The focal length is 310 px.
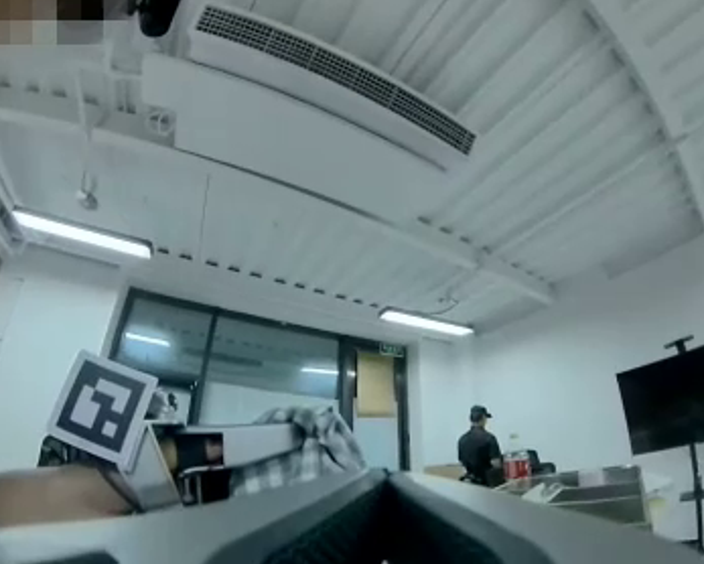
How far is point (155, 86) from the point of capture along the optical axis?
1.217 m

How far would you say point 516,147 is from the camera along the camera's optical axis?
5.789 ft

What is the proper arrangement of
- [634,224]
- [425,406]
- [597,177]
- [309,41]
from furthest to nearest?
[425,406] → [634,224] → [597,177] → [309,41]

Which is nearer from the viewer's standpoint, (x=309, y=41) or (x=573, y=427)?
(x=309, y=41)

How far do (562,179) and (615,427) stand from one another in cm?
239.6

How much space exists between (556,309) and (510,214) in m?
1.621

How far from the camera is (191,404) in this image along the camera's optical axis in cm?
286.9

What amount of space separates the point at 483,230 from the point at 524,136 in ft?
3.059

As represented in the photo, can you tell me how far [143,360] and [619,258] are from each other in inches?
202.72

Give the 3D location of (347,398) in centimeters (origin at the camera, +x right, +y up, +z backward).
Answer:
(-6.8, -142.8, -359.4)

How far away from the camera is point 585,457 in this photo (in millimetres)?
2271

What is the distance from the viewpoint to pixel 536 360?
3152 mm

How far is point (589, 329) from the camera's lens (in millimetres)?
2681

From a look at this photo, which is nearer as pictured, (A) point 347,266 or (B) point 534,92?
(B) point 534,92

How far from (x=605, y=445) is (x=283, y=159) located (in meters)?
3.655

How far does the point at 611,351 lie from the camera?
2401 millimetres

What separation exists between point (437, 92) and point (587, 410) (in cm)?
319.4

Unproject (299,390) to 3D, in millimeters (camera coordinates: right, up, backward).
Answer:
(-633, -1256, -3436)

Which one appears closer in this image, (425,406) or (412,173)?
(412,173)

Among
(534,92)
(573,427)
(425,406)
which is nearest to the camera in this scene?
(534,92)

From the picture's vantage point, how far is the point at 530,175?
193.2 centimetres

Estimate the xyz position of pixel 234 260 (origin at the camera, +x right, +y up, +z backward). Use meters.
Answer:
(-1.196, 0.226, -3.072)

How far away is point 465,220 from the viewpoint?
240.0 cm
